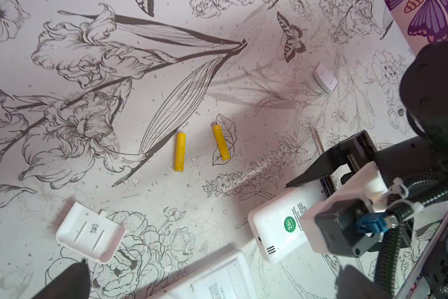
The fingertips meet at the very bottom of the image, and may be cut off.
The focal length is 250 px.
> Would you say the small white cover seen at (89, 233) is left or right of the gripper? Tell me briefly.
Left for the small white cover seen at (89, 233).
> What is the forward (approach-axis) distance from the jaw tips to the small white cover seen at (89, 233)? Tell me briefly.
Something like 12.0 centimetres.
